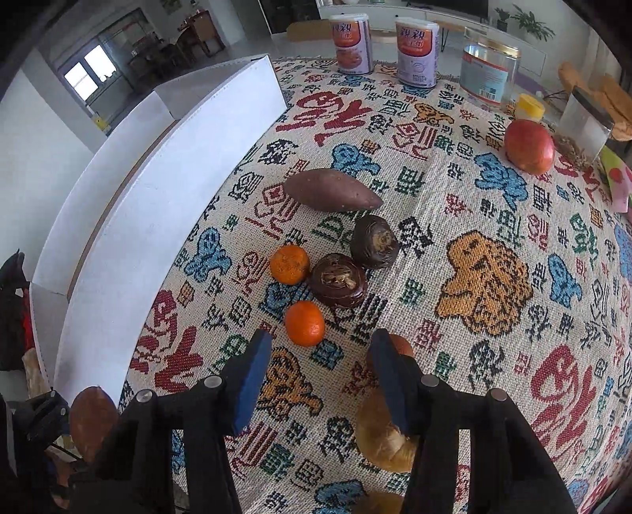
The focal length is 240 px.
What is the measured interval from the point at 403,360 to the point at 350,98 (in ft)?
1.159

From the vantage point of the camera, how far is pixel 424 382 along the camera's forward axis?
0.240ft

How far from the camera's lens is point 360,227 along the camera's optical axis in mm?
174

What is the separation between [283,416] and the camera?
166 mm

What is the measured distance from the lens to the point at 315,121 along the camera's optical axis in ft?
0.918

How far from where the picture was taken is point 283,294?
203mm

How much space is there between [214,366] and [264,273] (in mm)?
96

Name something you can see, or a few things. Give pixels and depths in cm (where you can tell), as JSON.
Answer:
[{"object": "red apple", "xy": [529, 146]}, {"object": "tangerine", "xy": [304, 323], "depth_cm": 16.2}, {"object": "clear tin", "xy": [488, 73]}, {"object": "patterned cloth", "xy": [486, 277], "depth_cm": 17.0}]

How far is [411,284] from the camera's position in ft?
0.603

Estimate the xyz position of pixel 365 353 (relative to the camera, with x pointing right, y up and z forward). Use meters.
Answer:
(0.034, -0.060, 0.172)

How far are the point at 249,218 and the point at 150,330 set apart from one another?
16.8 cm

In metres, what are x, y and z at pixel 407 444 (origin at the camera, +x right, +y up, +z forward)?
(0.049, -0.096, 0.104)

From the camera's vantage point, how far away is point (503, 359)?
14.5cm

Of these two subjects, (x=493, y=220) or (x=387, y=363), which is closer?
(x=387, y=363)

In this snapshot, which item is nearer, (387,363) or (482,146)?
(387,363)

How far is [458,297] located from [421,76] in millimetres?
331

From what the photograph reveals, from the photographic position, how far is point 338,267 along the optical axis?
17.8cm

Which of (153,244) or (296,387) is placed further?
(153,244)
